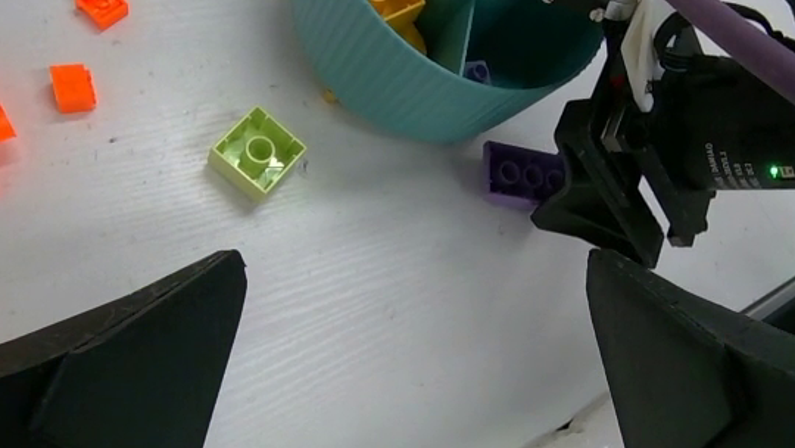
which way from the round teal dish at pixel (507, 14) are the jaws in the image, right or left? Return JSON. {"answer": "left"}
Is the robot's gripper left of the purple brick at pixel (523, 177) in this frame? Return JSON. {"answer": true}
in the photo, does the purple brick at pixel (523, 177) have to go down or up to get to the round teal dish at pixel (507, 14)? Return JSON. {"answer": "up"}
